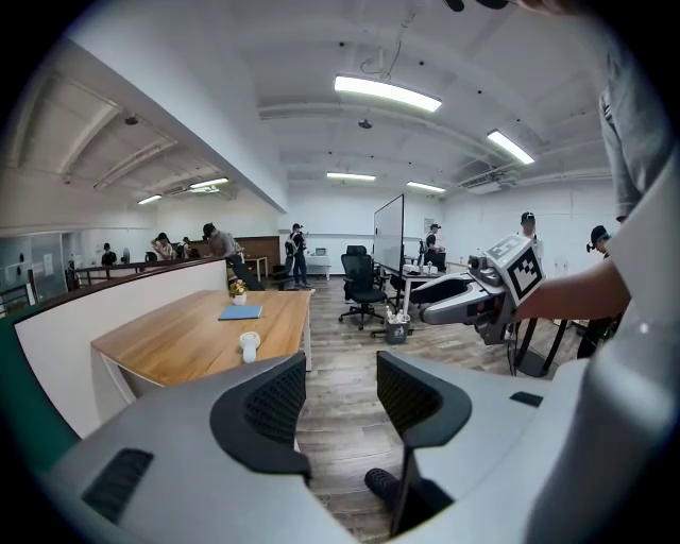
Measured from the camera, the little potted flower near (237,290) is 0.9 metres away.
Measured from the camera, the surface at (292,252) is 3.8 metres away.
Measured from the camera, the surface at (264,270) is 5.0 metres away.
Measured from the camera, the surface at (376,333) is 1.9 metres away.
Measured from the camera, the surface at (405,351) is 1.6 metres away.
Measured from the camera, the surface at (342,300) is 3.3 metres away.
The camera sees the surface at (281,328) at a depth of 0.7 metres.
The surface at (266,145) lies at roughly 2.4 metres from the camera.
